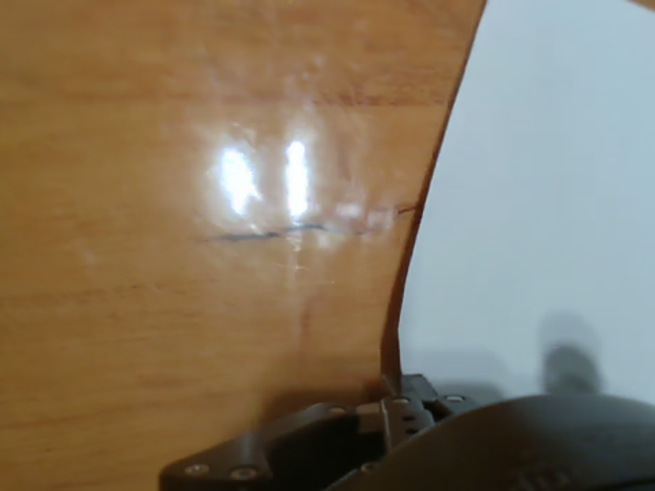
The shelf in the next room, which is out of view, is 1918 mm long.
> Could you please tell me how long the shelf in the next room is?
The shelf in the next room is 1918 mm long.
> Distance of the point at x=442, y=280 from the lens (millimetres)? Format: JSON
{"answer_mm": 268}
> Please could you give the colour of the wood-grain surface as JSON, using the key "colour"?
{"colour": "brown"}
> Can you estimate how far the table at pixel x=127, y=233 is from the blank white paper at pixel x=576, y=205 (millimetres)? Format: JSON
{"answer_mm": 193}
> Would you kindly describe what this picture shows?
The picture shows a shiny brown wood-grain surface with a dark crack-like line and bright reflections, next to a plain white sheet-like area, with part of a dark gripper in the foreground.
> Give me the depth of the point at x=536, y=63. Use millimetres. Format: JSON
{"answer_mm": 273}
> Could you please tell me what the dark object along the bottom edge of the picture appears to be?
It appears to be part of the robot's gripper.
